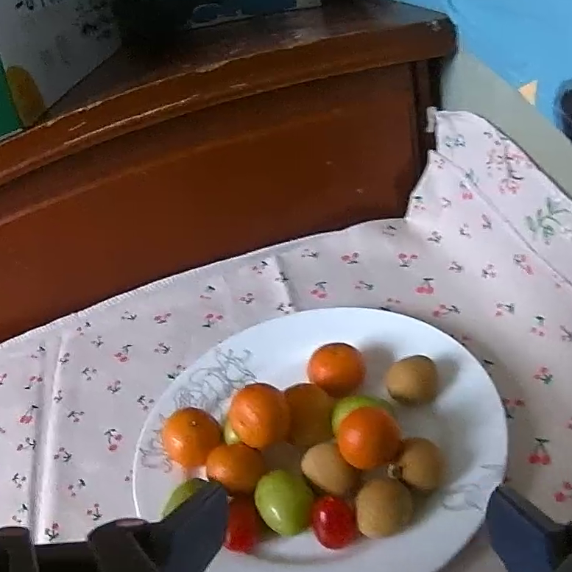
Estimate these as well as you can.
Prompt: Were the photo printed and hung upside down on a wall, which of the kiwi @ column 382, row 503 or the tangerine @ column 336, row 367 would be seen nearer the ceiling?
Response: the kiwi

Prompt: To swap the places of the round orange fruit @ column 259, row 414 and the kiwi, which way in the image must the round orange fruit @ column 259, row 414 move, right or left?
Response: right

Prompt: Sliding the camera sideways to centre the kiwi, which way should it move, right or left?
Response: right

